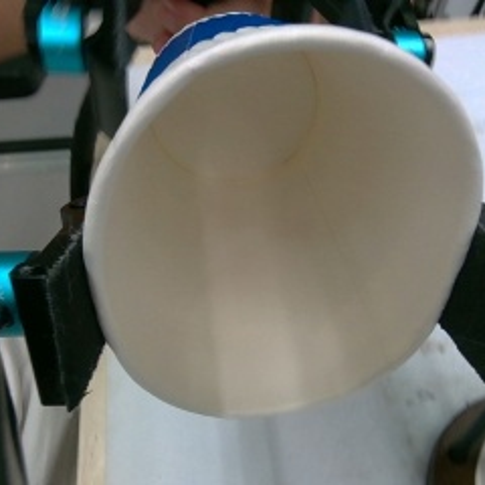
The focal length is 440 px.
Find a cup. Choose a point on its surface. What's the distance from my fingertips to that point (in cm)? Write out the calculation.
Where the fingertips would meet: at (268, 267), depth: about 11.2 cm
Cup: at (281, 231), depth: about 13.6 cm
Forward = object depth - fingertip depth = 13.6 - 11.2 = 2.4 cm
Right of the fingertips: about 0.6 cm
Down from the fingertips: about -1.0 cm
Distance = sqrt(forward^2 + right^2 + down^2) = sqrt(2.4^2 + 0.6^2 + (-1.0)^2) = 2.7 cm
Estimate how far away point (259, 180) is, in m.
0.152
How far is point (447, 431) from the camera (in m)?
0.206
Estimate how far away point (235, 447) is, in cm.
20.9
